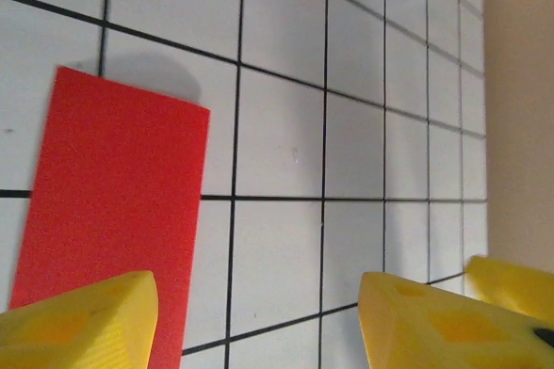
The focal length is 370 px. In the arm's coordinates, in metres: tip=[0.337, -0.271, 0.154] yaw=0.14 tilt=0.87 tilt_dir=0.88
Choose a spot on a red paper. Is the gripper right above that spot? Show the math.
Red paper: pixel (115, 200)
Spot straight below the gripper: (80, 231)
Error right in the picture ≈ 0.018 m
Error up in the picture ≈ 0.017 m
Picture right, in the arm's axes = (cos(yaw), sin(yaw)) = (cos(0.14), sin(0.14)) = (0.990, 0.140)
Picture up, in the arm's axes = (-sin(yaw), cos(yaw)) = (-0.140, 0.990)
Move = error right × picture right + error up × picture up = 0.018 × (0.990, 0.140) + 0.017 × (-0.140, 0.990) = (0.015, 0.019) m
Target = tip + move = (0.337, -0.271) + (0.015, 0.019) = (0.352, -0.252) m
Distance to move = √(0.015² + 0.019²) = 0.024 m
Lined up (within 0.02 m)? 0.024 ≥ 0.02, so no
